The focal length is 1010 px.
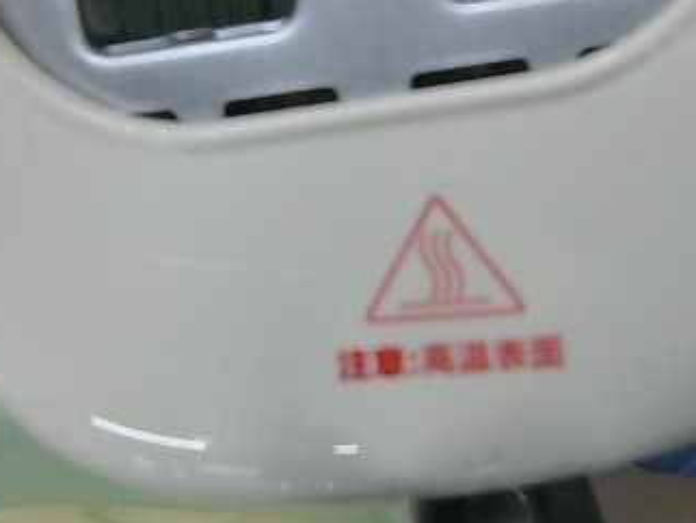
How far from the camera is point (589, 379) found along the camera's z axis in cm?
11.3

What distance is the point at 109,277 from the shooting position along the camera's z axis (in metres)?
0.120

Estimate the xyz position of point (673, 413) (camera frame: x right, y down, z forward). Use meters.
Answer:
(0.037, 0.017, 0.115)

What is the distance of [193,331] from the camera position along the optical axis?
11.9 centimetres

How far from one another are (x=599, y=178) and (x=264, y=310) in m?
0.041

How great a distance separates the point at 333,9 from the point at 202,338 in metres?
0.041

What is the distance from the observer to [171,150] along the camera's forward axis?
0.116 m

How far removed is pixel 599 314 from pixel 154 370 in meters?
0.052

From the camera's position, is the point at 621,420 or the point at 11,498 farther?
the point at 11,498

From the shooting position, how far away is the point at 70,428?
4.99 inches

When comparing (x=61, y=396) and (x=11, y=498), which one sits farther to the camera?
(x=11, y=498)

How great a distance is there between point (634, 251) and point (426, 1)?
3.6 cm

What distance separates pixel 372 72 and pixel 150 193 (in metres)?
0.029

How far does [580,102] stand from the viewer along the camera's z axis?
0.351 feet

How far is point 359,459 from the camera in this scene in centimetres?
12.0

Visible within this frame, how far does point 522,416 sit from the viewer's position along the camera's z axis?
0.115 meters

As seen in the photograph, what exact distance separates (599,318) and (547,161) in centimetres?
1.9

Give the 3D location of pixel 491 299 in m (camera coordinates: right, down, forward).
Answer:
(0.016, 0.004, 0.112)

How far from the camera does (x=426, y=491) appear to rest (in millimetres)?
121

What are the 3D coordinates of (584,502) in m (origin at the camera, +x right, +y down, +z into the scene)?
(0.034, 0.034, 0.145)

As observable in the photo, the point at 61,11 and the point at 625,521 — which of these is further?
the point at 625,521
